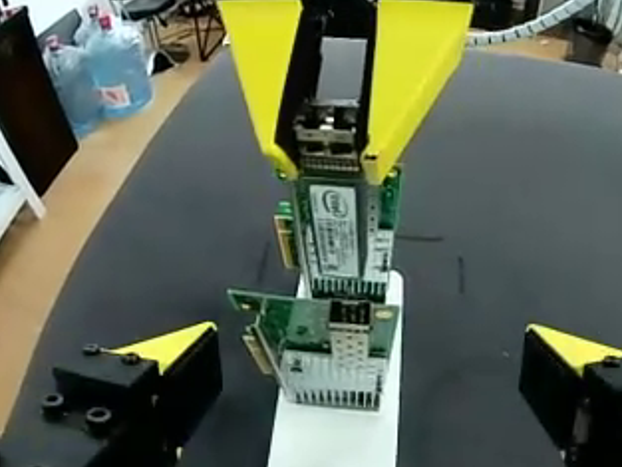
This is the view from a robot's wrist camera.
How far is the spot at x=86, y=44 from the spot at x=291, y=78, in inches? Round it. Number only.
79

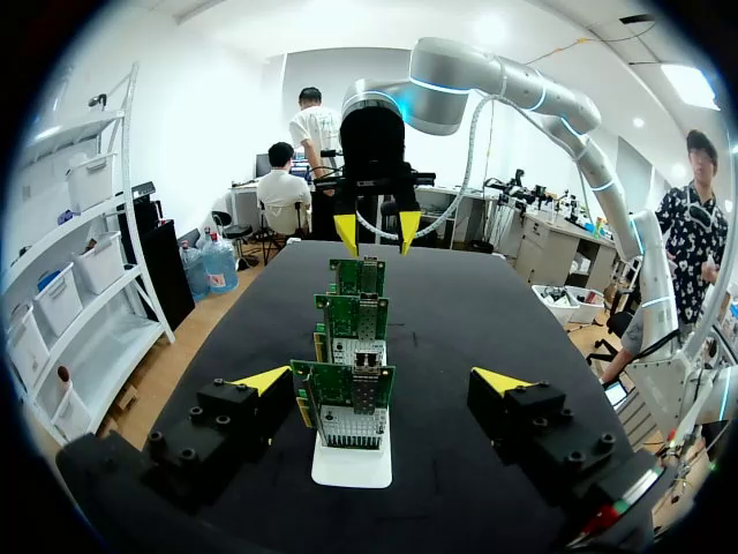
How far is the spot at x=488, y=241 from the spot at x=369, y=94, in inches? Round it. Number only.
105

